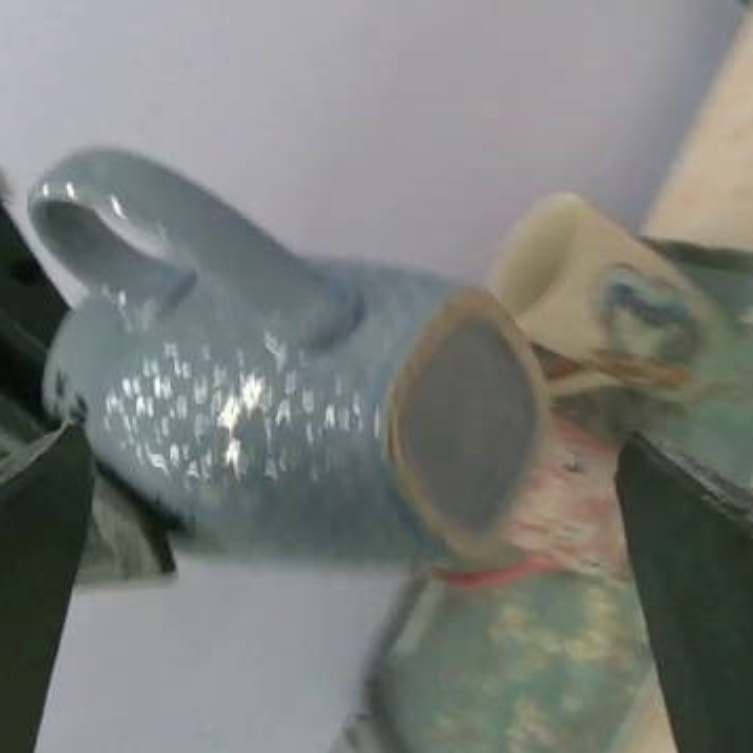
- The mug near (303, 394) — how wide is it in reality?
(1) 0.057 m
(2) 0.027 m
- (1) 0.057 m
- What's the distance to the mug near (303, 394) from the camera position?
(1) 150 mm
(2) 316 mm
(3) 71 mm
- (1) 150 mm
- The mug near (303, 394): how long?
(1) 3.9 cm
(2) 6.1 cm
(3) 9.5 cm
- (3) 9.5 cm
